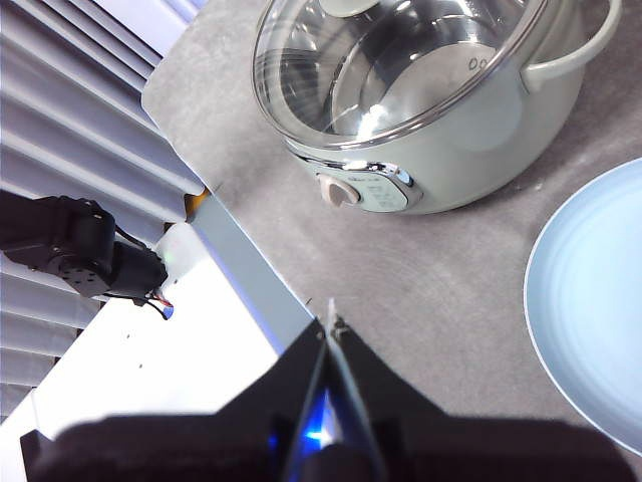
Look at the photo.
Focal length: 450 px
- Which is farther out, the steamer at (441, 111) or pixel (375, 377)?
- The steamer at (441, 111).
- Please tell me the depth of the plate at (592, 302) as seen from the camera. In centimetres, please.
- 31.2cm.
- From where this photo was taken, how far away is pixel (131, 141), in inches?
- 56.4in.
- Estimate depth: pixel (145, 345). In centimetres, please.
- 58.4cm.
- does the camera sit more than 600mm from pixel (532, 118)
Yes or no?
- No.
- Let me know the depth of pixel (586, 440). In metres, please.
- 0.055m.
